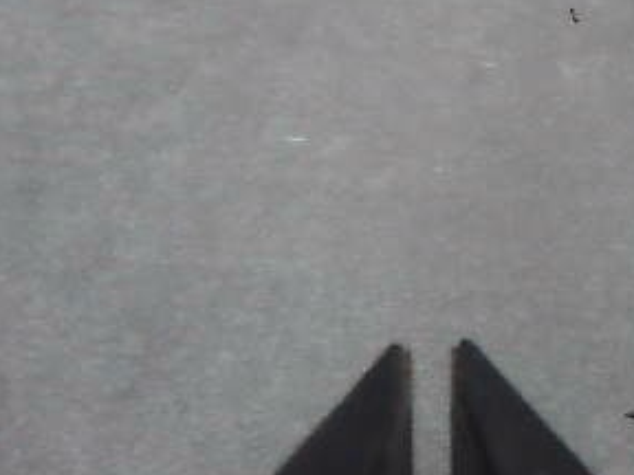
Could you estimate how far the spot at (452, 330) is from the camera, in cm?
29.9 cm
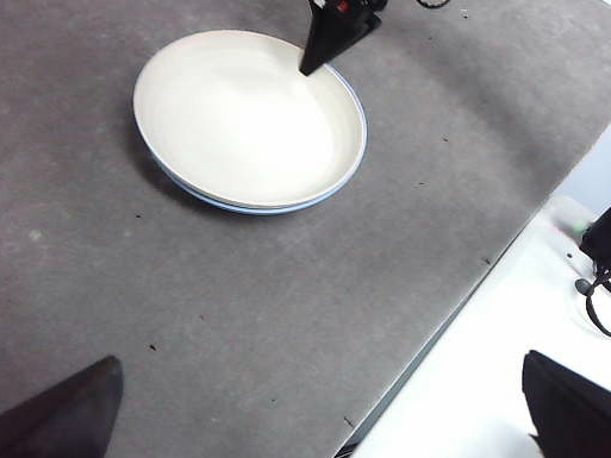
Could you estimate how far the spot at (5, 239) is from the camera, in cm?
43.7 cm
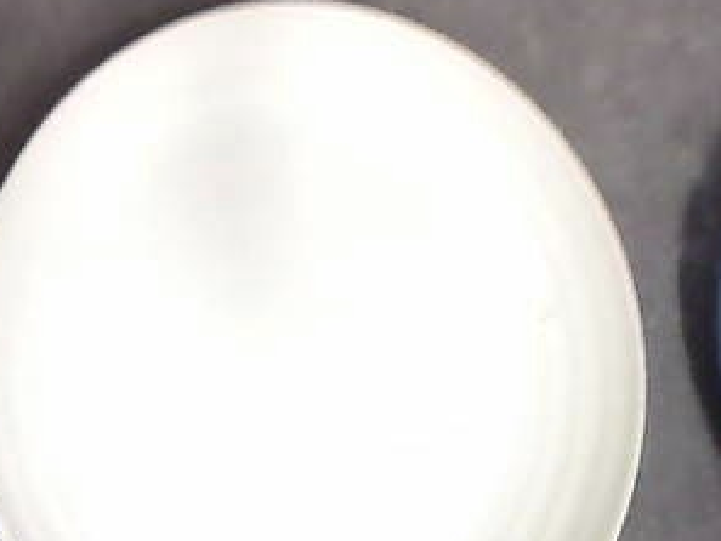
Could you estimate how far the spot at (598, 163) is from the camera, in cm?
38.5 cm
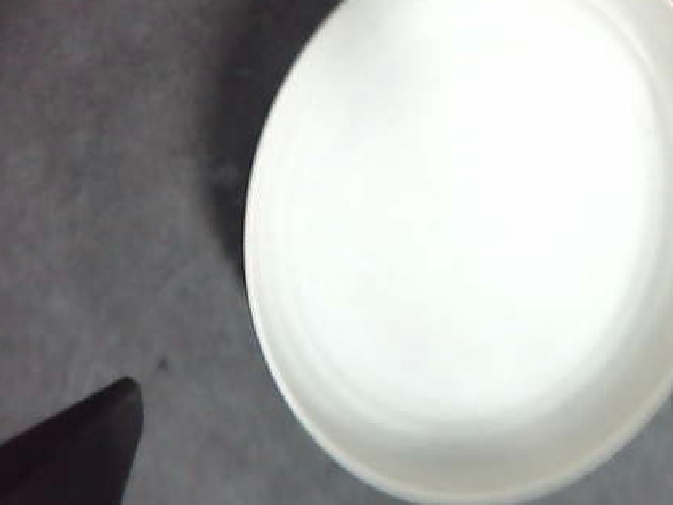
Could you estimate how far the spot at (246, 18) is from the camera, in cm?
24.4 cm
